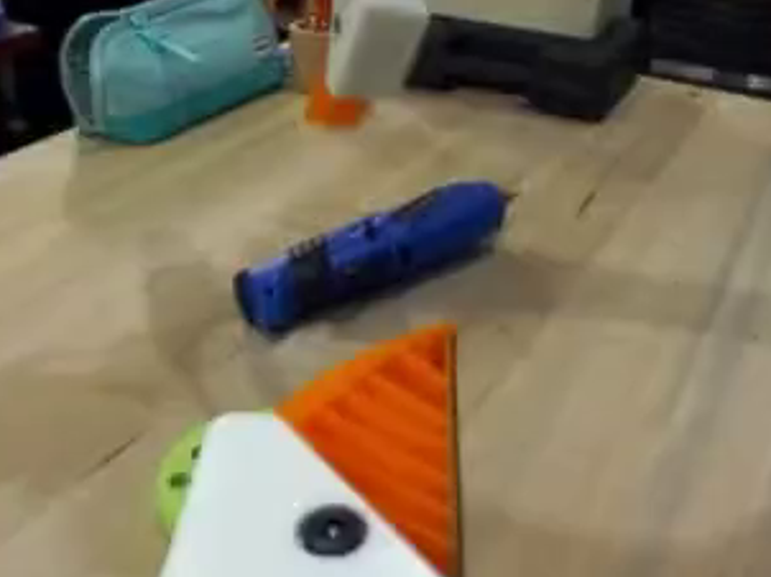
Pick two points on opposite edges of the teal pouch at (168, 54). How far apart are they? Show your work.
Physical size ≈ 10.8 cm
Edge pixels: (155, 0), (187, 126)
Size in the image = √((187 - 155)² + (126 - 0)²) = 130 px
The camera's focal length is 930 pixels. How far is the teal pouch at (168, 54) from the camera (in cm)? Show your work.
Depth = focal length × physical size / size in the image = 930 × 10.8 / 130 = 77.3 cm
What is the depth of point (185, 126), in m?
0.805
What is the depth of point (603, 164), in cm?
79.1
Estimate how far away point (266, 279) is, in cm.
52.9
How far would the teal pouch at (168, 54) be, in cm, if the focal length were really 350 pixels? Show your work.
Depth = focal length × physical size / size in the image = 350 × 10.8 / 130 = 29.1 cm
